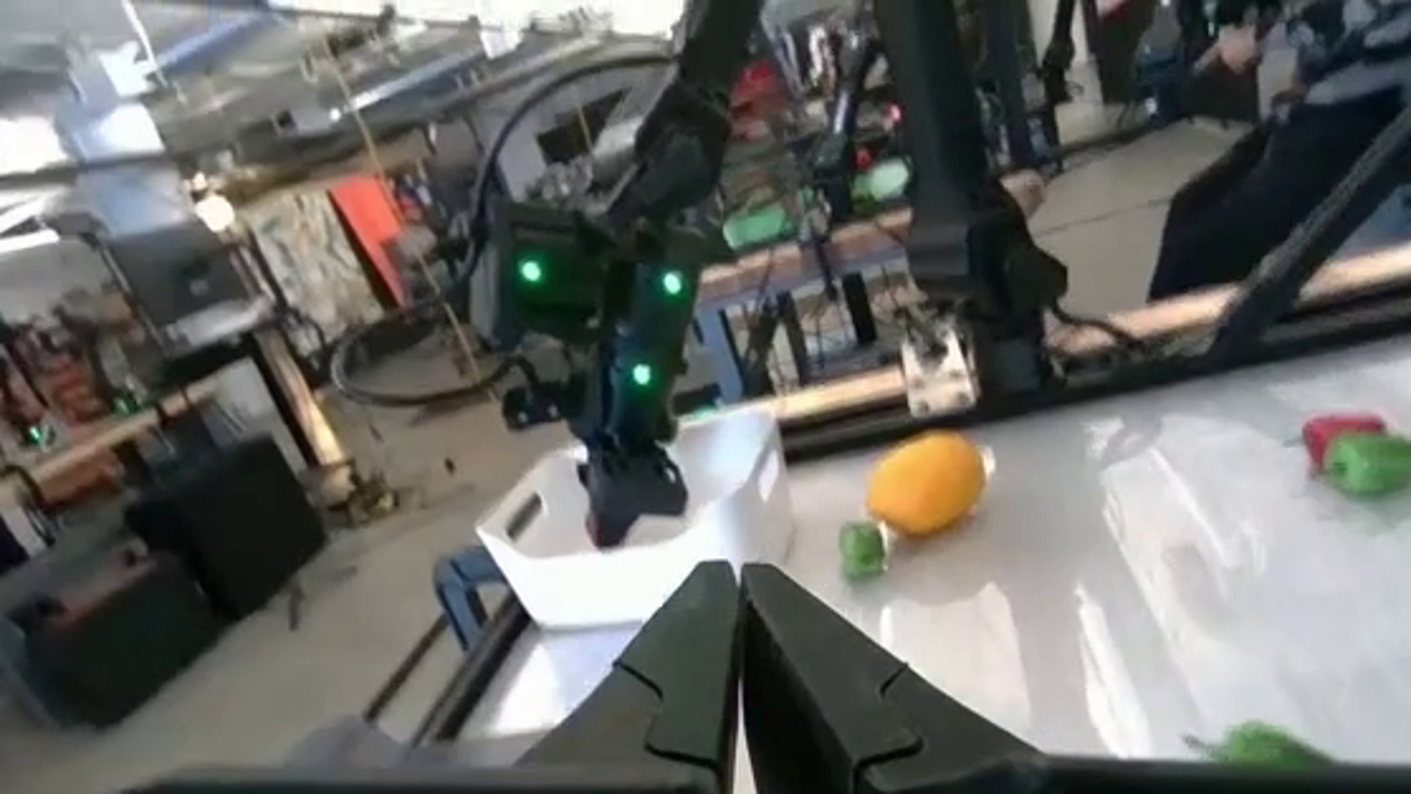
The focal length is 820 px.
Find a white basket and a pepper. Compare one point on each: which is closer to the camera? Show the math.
White basket: pixel (580, 585), depth ≈ 53.0 cm
Pepper: pixel (1374, 458), depth ≈ 40.2 cm
Depths: 40.2 < 53.0
Closer: pepper
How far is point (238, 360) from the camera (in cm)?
386.0
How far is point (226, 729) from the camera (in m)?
2.45
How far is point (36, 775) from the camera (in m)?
2.61
